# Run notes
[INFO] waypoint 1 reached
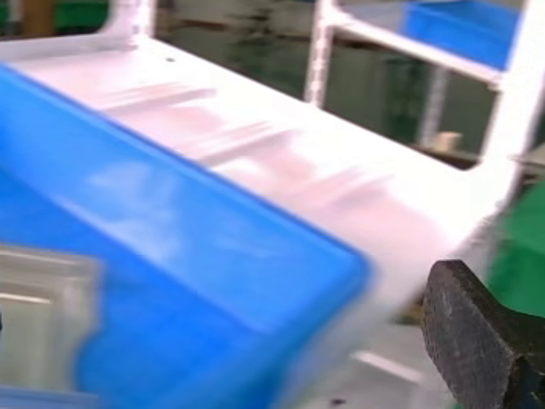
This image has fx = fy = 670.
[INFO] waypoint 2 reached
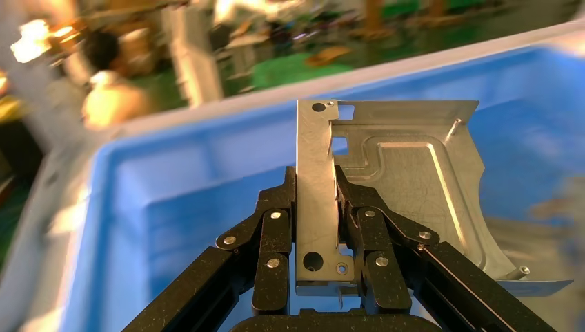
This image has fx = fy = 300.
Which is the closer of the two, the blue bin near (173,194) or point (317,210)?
point (317,210)
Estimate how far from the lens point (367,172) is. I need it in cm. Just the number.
18.6
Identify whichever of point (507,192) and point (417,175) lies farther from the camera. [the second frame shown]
point (507,192)
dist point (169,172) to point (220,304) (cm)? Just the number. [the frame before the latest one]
8.3
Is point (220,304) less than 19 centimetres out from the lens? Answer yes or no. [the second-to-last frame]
no
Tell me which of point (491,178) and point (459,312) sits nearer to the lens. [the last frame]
point (459,312)
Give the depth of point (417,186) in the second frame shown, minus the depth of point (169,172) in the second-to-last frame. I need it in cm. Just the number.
-21.4
